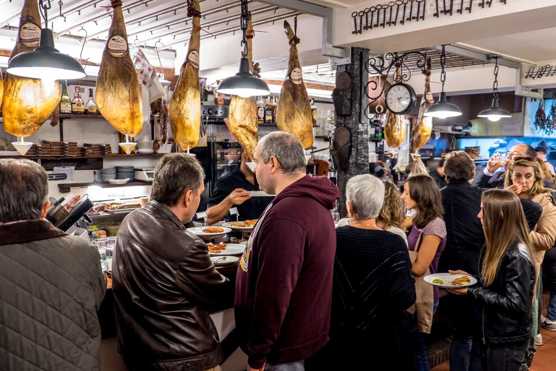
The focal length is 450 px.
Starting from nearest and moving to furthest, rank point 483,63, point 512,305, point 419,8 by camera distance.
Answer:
point 512,305 → point 419,8 → point 483,63

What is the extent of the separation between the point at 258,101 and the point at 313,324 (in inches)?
237

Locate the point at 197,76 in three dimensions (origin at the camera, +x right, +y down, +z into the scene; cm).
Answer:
(-59, -80, 331)

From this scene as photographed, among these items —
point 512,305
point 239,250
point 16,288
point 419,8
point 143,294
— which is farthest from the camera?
point 419,8

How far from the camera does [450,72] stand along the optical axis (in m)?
7.61

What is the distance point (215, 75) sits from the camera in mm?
6445

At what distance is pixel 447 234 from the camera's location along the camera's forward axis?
3996 millimetres

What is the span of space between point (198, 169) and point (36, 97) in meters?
1.21

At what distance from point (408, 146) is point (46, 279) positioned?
33.8ft

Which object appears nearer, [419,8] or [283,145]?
[283,145]

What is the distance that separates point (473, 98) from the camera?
31.0 ft

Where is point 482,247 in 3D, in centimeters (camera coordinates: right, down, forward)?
(139, 42, 307)

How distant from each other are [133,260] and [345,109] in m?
2.87

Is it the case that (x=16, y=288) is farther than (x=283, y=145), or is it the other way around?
(x=283, y=145)

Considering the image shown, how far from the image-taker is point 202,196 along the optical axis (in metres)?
7.65

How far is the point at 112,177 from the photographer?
6.93 metres

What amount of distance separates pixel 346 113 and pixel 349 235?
226cm

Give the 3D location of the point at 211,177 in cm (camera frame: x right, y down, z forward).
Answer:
(-110, -14, 748)

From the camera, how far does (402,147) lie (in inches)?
428

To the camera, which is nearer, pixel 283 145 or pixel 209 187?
pixel 283 145

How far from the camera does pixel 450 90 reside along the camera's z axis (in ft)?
25.0

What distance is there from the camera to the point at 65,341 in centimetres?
174

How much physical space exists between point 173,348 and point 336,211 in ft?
9.98
